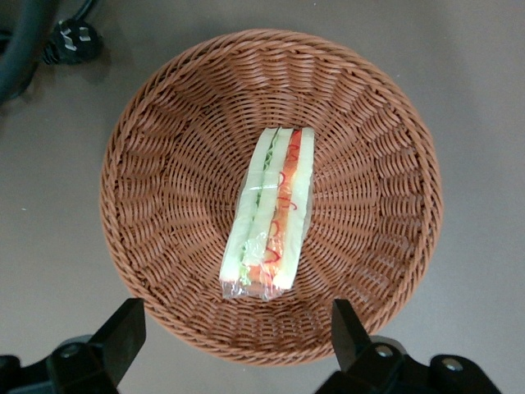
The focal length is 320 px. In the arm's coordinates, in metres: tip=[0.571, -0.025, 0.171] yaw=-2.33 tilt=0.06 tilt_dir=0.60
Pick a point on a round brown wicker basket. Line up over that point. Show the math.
Round brown wicker basket: at (186, 133)
Spot straight below the gripper: (248, 274)
Offset right in the image ≈ -0.068 m
Offset up in the image ≈ 0.095 m
Image right, in the arm's axes = (cos(yaw), sin(yaw)) = (cos(-2.33), sin(-2.33)) = (-0.688, -0.725)
Image up, in the arm's axes = (-sin(yaw), cos(yaw)) = (0.725, -0.688)
Move = offset right * image right + offset up * image up = -0.068 * (-0.688, -0.725) + 0.095 * (0.725, -0.688) = (0.116, -0.016) m
Target = tip + move = (0.571, -0.025) + (0.116, -0.016) = (0.687, -0.041) m
Length of the move = sqrt(0.116^2 + (-0.016)^2) = 0.117 m
Lined up before moving (within 0.02 m)? 0.117 >= 0.02, so no
